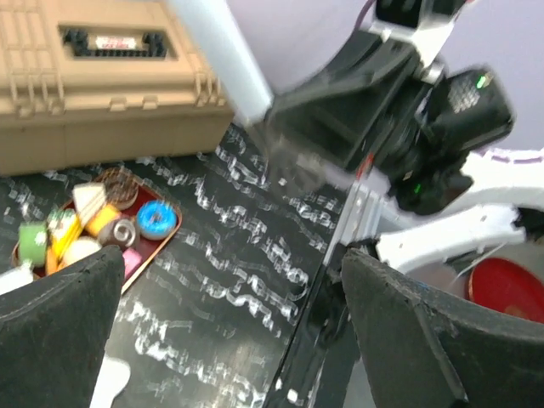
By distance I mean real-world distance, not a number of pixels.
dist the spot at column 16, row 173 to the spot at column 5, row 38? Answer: approximately 0.219 metres
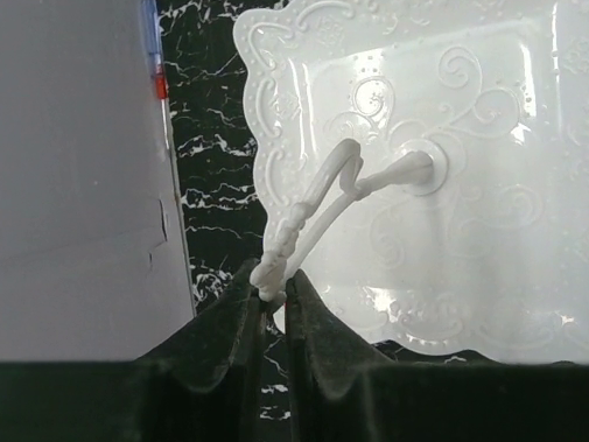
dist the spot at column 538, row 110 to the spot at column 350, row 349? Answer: approximately 0.121 metres
